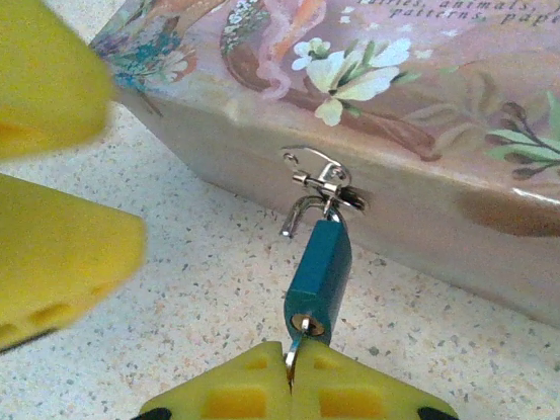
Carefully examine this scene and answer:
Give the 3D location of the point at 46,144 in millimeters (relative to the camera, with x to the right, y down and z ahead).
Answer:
(-33, -9, 57)

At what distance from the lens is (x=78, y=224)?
4.22 inches

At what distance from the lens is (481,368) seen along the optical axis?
0.137m

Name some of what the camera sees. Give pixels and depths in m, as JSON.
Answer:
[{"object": "key", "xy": [293, 356], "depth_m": 0.082}, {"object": "hasp", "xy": [326, 183], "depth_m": 0.117}, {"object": "tin", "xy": [417, 93], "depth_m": 0.096}, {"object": "speckled counter", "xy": [165, 337], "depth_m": 0.193}, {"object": "padlock", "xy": [318, 269], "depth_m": 0.089}]

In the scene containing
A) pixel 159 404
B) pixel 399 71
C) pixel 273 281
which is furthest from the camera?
pixel 273 281

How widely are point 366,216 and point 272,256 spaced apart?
72 mm

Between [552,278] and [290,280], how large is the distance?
0.347 ft

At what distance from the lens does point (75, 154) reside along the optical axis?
0.958 feet

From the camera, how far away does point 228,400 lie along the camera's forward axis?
0.237ft

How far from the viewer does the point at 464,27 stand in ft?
0.327

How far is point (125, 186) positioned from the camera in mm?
255

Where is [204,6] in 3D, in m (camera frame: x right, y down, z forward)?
(-0.029, -0.077, 0.151)

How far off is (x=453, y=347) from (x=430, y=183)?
0.085m

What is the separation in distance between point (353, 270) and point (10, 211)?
0.413 feet

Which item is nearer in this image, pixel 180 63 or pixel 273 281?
pixel 180 63

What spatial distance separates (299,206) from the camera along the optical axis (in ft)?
0.396

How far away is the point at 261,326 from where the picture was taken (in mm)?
176

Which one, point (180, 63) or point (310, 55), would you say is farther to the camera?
point (180, 63)
